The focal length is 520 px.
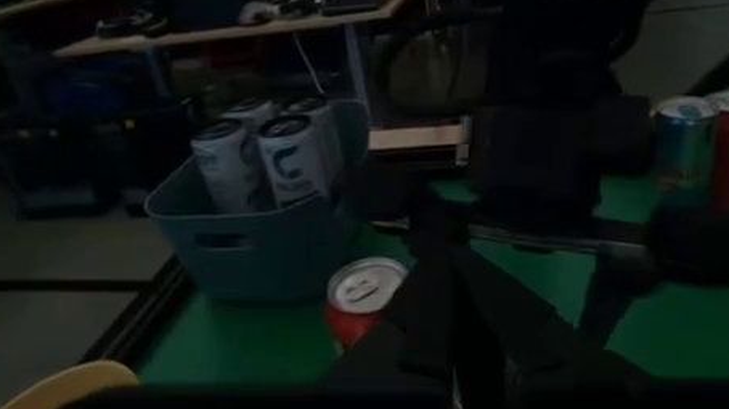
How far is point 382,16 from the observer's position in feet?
7.334

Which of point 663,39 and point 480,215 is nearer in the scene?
point 480,215

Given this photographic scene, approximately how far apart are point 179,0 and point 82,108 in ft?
2.414

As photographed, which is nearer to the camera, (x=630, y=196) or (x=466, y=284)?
(x=466, y=284)

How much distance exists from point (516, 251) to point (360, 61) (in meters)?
2.318

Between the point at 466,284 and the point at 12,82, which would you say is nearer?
the point at 466,284

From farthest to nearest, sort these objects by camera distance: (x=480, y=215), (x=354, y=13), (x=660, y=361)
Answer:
(x=354, y=13), (x=660, y=361), (x=480, y=215)

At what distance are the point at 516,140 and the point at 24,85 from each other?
3503 millimetres

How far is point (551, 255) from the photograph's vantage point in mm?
519

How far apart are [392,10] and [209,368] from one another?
207.3 centimetres

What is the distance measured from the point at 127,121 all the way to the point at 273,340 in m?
2.276

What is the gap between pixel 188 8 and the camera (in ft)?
8.527

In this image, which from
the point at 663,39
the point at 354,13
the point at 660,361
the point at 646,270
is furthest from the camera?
the point at 663,39

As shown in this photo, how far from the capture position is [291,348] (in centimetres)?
48.1

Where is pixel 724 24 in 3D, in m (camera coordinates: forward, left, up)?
(3.430, -2.541, 1.266)

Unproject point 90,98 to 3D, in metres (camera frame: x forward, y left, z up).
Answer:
(3.000, 1.545, 0.602)

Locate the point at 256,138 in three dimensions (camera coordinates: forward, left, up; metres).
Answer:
(0.560, 0.115, 0.071)

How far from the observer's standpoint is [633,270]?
0.216 meters

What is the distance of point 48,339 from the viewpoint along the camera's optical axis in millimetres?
1960

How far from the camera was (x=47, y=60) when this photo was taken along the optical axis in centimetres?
299.2

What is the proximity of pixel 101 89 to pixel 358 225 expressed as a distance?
113.95 inches

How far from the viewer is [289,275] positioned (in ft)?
1.678

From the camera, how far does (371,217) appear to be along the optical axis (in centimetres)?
25.9
